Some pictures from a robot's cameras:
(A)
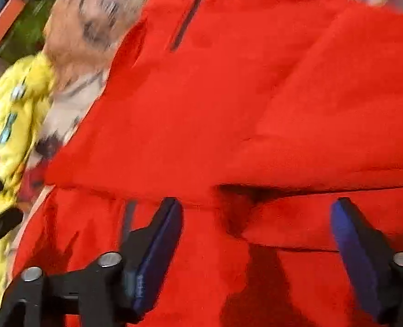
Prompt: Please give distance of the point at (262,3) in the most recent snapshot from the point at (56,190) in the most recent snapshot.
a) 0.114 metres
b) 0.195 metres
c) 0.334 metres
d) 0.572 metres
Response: c) 0.334 metres

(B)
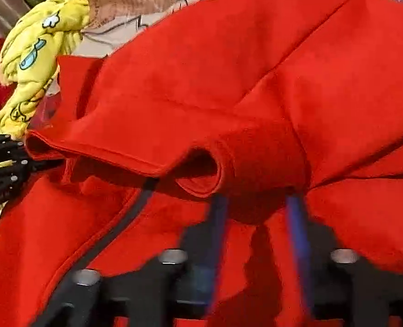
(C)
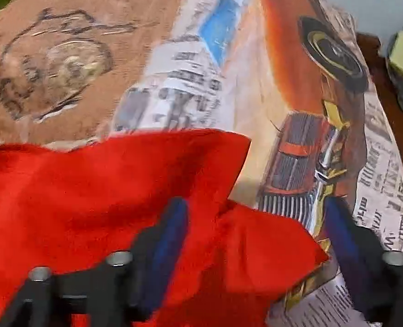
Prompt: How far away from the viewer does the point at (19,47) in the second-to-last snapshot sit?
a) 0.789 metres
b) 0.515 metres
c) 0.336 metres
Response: b) 0.515 metres

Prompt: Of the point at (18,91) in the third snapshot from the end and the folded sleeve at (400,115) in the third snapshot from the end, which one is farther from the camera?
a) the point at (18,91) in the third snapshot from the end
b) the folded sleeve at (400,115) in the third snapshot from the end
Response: a) the point at (18,91) in the third snapshot from the end

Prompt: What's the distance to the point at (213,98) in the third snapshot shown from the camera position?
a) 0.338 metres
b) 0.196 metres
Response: a) 0.338 metres

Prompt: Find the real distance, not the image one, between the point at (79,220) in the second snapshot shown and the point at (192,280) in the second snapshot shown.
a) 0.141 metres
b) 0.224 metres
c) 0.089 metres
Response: a) 0.141 metres

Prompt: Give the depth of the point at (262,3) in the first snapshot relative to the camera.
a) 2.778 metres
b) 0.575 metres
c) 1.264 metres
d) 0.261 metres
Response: d) 0.261 metres

